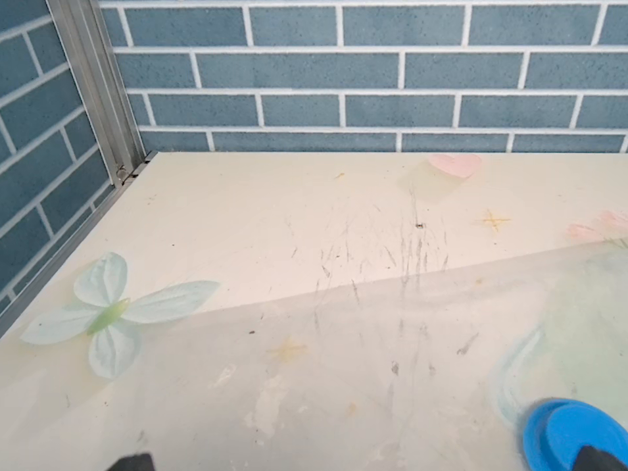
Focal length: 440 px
What's the distance to the spot at pixel 308,342 from the camera position?
Answer: Approx. 10.8 inches.
Length of the straight line joining the spot at pixel 379,132 and the spot at pixel 146,204?
Answer: Approx. 9.6 inches.
The spot at pixel 6,169 to the spot at pixel 446,429, how far?
Answer: Approx. 15.4 inches.
Which has the larger distance to the camera, the spot at pixel 146,204 or the spot at pixel 147,358?
Answer: The spot at pixel 146,204.
How far would I have to move to get from the spot at pixel 605,43 to the spot at pixel 147,358 in a straight line?
Answer: Approx. 18.0 inches.
